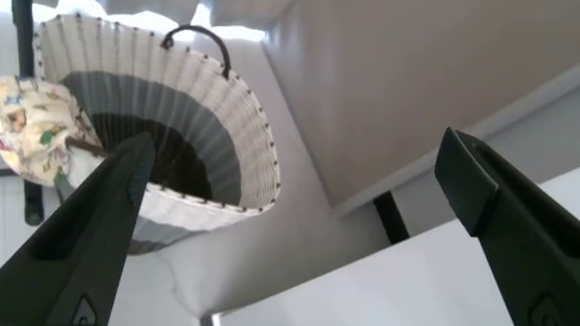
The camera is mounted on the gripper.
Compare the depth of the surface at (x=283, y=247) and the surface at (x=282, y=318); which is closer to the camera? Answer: the surface at (x=282, y=318)
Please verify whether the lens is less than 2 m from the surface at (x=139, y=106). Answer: yes
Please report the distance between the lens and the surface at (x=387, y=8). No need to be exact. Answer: 1.19 m
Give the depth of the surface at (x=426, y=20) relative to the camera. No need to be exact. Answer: 1.10 m
